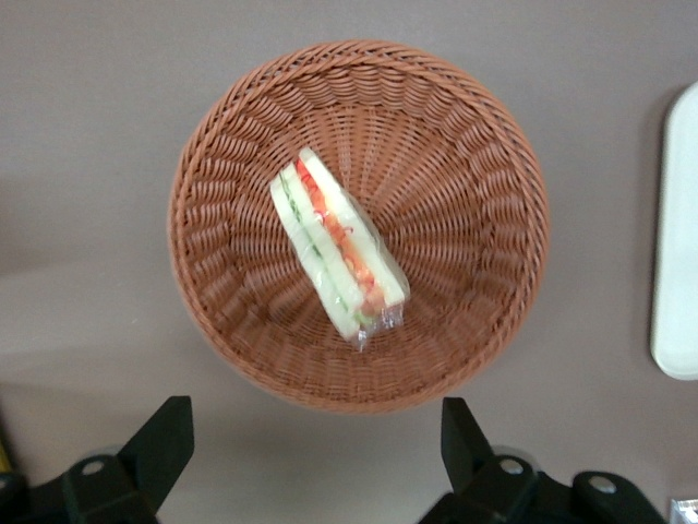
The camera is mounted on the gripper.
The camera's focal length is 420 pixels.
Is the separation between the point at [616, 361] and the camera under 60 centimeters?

Yes.

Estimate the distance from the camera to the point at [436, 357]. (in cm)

37.3 centimeters.

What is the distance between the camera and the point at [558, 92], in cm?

34.2 centimeters.

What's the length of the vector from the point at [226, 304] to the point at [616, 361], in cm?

37.3 centimeters.

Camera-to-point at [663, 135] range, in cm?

34.9 centimeters.

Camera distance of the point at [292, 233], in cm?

30.5 centimeters.

